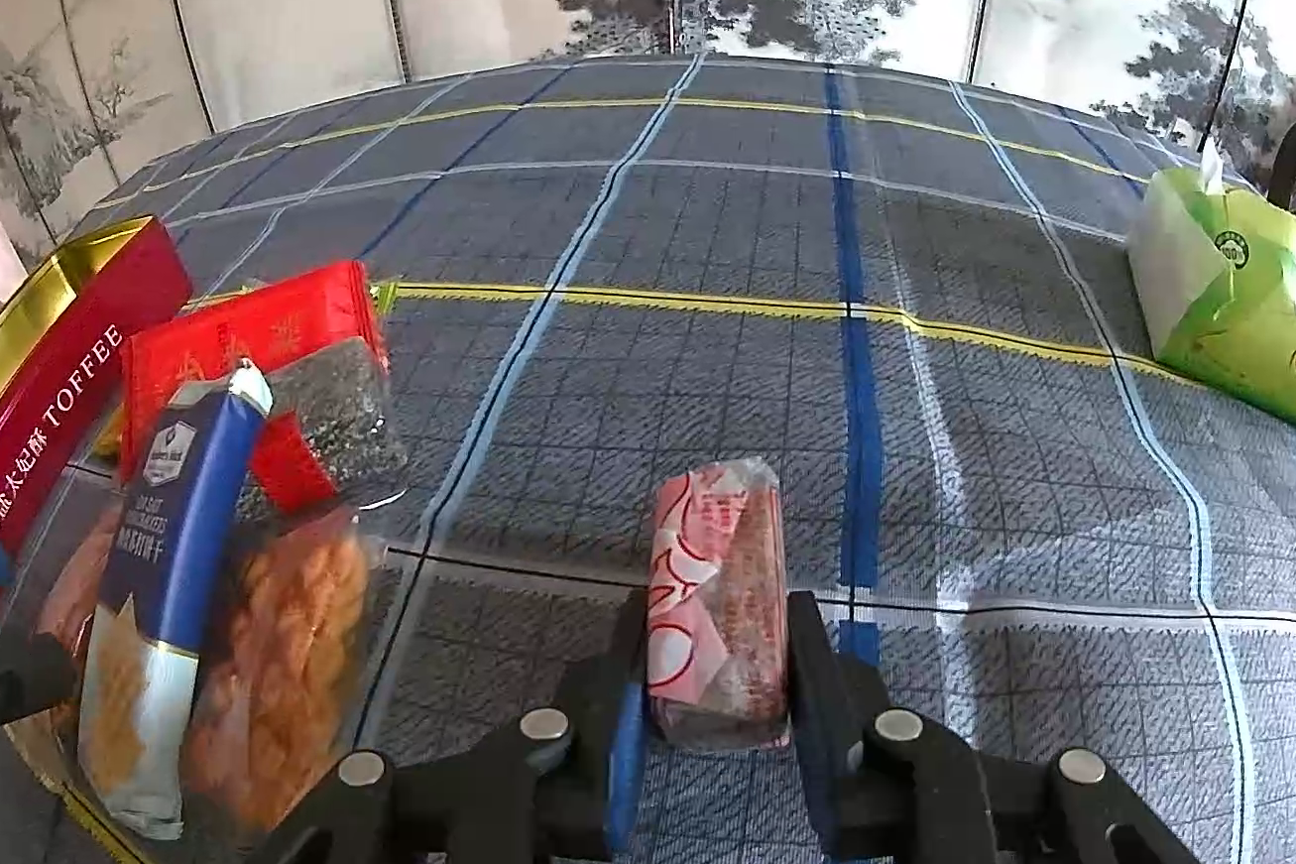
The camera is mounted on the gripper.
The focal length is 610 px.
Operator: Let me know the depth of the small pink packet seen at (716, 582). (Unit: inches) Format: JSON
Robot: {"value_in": 4.0}
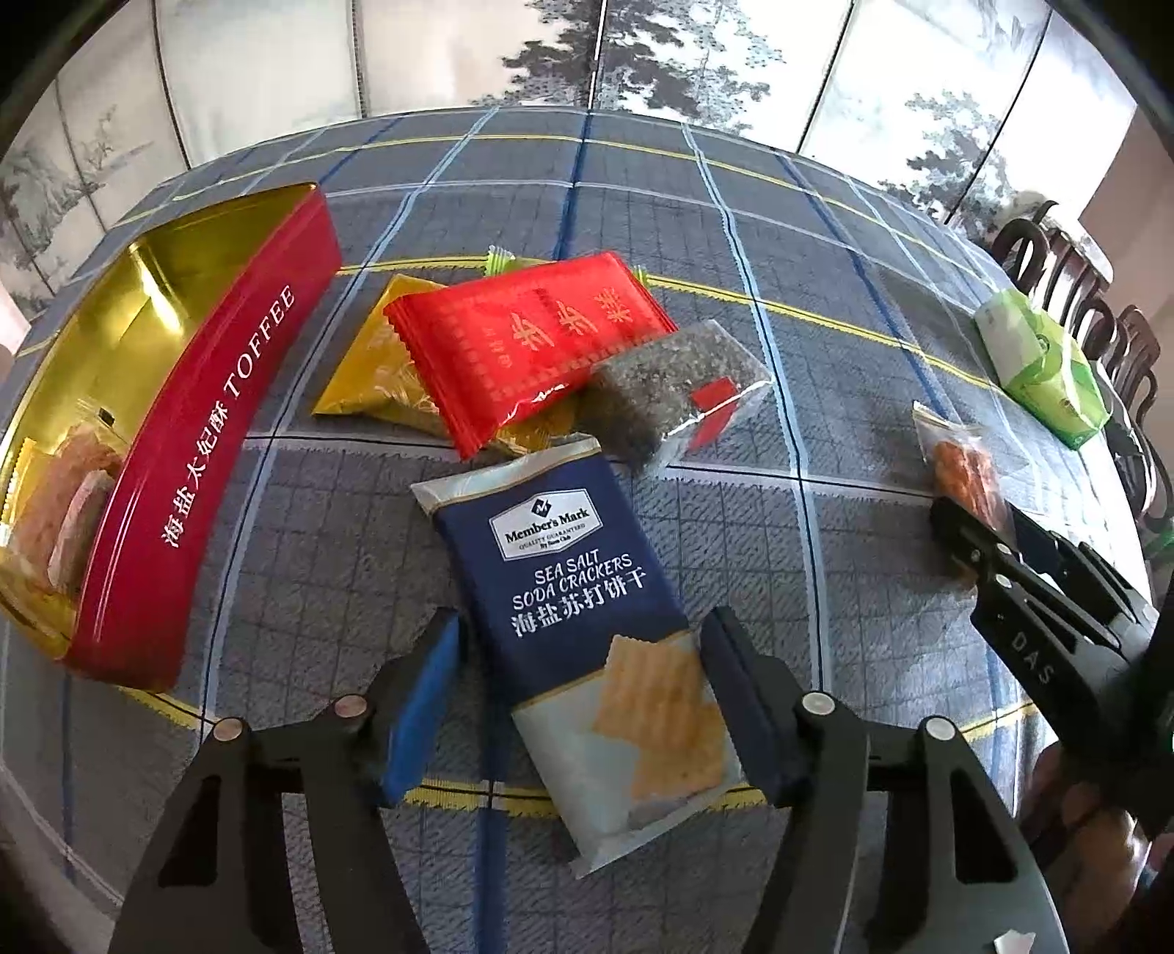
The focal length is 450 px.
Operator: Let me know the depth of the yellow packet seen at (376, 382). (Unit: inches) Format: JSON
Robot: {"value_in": 5.7}
